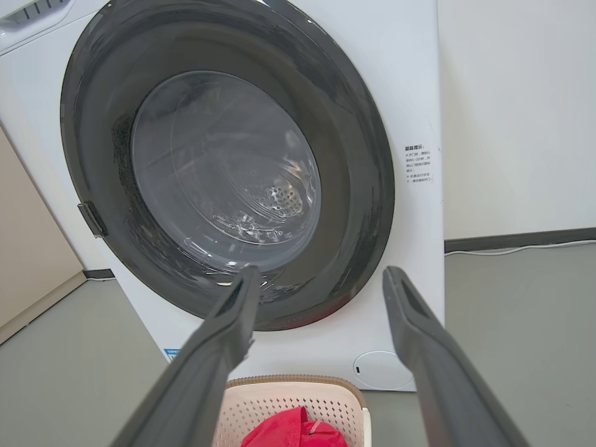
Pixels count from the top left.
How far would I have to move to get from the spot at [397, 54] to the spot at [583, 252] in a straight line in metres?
0.827 m
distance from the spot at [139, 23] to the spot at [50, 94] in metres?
0.221 m
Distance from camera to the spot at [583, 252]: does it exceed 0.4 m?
Yep
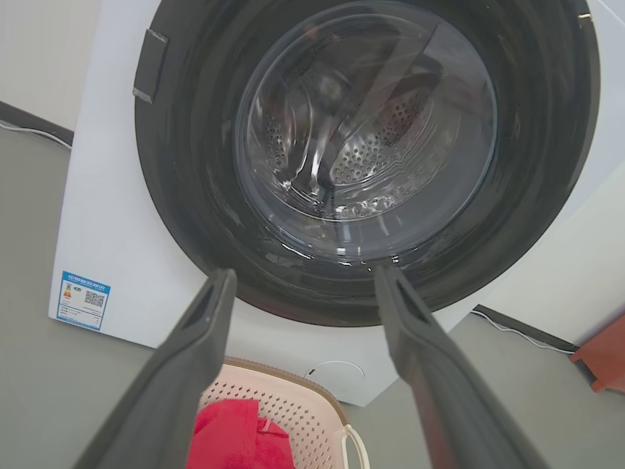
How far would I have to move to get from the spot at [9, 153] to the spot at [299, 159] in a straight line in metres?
0.782 m
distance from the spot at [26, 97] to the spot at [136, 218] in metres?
0.836 m
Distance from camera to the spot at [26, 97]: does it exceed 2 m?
Nope
